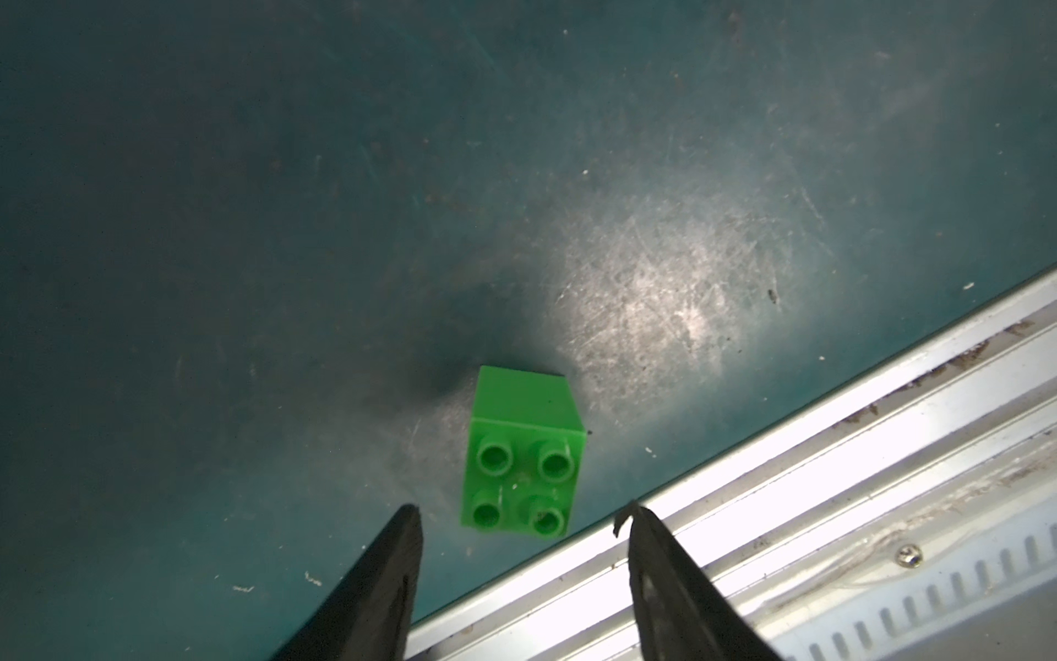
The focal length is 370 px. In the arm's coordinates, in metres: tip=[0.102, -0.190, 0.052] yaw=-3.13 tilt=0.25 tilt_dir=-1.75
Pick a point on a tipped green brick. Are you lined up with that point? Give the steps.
Tipped green brick: pixel (523, 452)
Spot straight below the gripper: (524, 528)
Offset right in the image ≈ 0.000 m
Offset up in the image ≈ 0.019 m
Image right, in the arm's axes = (cos(yaw), sin(yaw)) = (cos(-3.13), sin(-3.13)) = (-1.000, -0.012)
Image up, in the arm's axes = (-sin(yaw), cos(yaw)) = (0.012, -1.000)
Move = offset right × image right + offset up × image up = 0.000 × (-1.000, -0.012) + 0.019 × (0.012, -1.000) = (0.000, -0.019) m
Goal = tip + move = (0.102, -0.190) + (0.000, -0.019) = (0.102, -0.209) m
Length of the move = √(0.000² + (-0.019)²) = 0.019 m
Lined up (within 0.02 m)? 0.019 < 0.02, so yes
